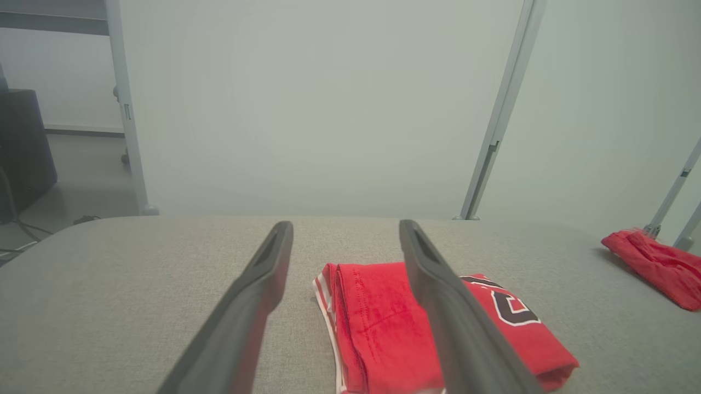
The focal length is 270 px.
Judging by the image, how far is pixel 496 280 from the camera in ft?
1.169

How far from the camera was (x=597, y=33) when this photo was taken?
70.6 cm

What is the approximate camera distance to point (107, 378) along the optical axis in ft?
0.631

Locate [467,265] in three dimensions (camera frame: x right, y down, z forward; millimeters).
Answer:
(167, 79, 384)

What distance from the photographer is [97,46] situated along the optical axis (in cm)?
195.7

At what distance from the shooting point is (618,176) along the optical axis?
2.988 feet

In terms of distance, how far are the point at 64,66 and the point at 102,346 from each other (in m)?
2.992

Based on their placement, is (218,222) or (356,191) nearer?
(218,222)

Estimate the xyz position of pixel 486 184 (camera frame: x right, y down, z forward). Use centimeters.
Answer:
(44.8, -8.6, 88.3)

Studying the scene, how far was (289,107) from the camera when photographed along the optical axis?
0.695 metres

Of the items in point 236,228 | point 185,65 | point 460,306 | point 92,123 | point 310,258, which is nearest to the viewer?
point 460,306

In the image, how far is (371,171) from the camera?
31.66 inches

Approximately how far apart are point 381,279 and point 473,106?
2.316ft

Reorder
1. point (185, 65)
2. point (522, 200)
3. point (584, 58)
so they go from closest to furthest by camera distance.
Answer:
point (185, 65) → point (584, 58) → point (522, 200)

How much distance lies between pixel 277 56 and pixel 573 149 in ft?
3.098

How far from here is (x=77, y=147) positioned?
6.502 feet

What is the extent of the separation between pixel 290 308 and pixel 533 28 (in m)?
0.896

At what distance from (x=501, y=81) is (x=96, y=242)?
956 mm

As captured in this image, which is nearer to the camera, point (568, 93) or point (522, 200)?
point (568, 93)

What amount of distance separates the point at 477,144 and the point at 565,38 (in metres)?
0.358

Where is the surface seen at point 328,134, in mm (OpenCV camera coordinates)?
(-62, -211, 740)

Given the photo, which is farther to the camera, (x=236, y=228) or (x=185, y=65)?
(x=185, y=65)

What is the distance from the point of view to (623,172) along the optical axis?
906 mm
